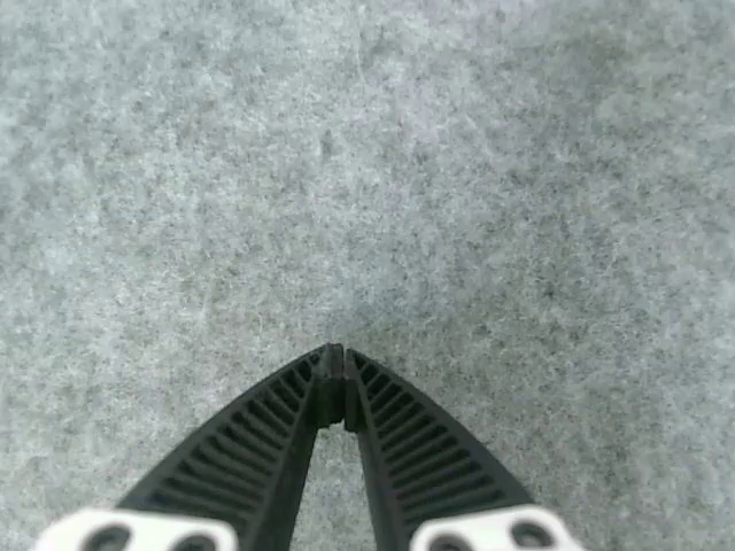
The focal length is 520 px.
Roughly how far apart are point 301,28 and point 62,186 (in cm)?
8.0

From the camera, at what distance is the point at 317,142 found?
0.475 ft

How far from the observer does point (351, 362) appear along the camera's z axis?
12.0 cm

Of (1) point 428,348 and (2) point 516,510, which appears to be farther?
(1) point 428,348

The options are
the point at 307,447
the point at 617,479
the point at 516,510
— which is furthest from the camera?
the point at 617,479

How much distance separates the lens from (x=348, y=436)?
0.448 ft

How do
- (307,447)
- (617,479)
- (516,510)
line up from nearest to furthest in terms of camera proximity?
(516,510) < (307,447) < (617,479)

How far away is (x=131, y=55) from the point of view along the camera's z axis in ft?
0.486

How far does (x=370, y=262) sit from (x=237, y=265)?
36 millimetres

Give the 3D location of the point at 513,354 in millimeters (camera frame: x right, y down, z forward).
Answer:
(36, 21, 138)

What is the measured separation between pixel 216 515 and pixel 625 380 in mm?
107

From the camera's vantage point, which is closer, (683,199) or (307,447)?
(307,447)

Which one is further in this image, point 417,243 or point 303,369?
point 417,243

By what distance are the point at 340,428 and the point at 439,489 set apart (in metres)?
0.059

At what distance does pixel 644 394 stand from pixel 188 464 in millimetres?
113

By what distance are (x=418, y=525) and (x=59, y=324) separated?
0.115m

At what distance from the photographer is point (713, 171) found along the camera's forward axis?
0.142 meters

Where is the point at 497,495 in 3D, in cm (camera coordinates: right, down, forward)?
(1.9, 3.5, 8.2)

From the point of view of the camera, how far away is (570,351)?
0.451 feet

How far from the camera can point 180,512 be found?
76 millimetres

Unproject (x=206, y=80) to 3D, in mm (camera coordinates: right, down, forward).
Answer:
(-49, -55, 147)

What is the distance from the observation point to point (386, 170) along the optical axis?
14.4cm

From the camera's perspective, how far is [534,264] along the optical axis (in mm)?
140
